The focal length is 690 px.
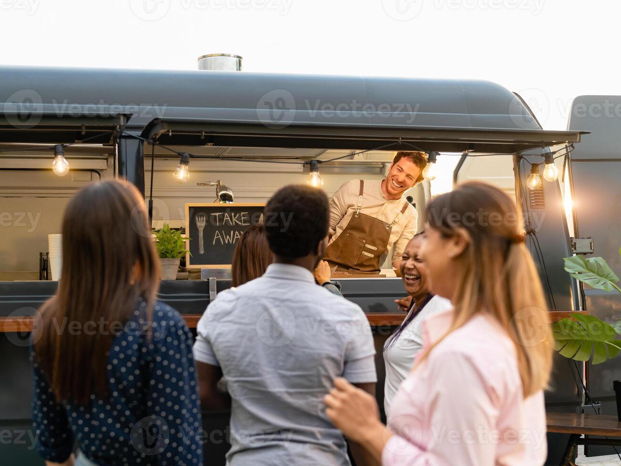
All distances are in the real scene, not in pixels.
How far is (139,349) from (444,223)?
83 cm

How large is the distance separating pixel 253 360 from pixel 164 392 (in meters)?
0.31

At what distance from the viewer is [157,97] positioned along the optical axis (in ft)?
15.5

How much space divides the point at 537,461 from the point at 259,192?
687 centimetres

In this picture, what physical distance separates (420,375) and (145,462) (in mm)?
809

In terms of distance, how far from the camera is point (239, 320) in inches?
80.2

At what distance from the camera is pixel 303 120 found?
4766 millimetres

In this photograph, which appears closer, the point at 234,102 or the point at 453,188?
the point at 453,188

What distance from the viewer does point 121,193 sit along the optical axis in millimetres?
1813

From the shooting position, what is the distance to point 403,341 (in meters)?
3.01

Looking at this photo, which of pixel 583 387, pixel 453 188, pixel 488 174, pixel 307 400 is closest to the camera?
pixel 453 188

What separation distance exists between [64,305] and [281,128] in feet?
9.20

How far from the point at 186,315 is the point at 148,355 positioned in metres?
2.62

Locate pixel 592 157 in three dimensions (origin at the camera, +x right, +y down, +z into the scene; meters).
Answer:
(2.36, -0.63, 5.80)

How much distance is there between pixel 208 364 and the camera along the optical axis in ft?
6.99

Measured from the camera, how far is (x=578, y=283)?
5.11 m

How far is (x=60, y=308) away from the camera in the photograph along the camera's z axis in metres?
1.77

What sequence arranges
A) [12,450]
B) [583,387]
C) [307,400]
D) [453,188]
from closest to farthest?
[453,188] → [307,400] → [12,450] → [583,387]

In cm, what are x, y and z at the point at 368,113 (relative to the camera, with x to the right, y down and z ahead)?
(41, -85, 492)

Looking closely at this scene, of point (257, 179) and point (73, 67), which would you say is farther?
point (257, 179)

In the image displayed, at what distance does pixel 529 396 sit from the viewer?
55.4 inches

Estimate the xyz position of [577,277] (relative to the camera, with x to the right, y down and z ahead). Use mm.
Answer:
(1866, 310, 4848)

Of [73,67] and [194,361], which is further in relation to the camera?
[73,67]
